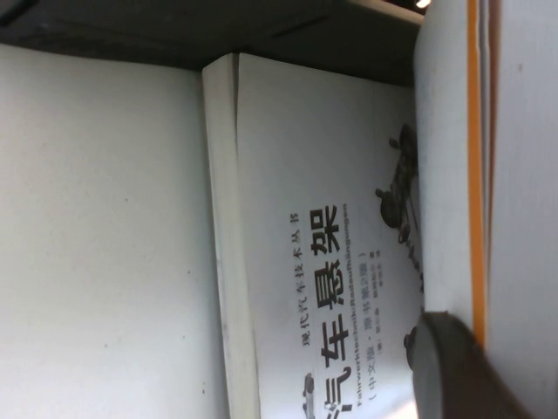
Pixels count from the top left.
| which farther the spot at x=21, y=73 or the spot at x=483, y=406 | The spot at x=21, y=73. |
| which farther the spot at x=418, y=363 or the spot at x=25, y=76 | The spot at x=25, y=76. |
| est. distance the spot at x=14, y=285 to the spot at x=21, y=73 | 7.7cm. |
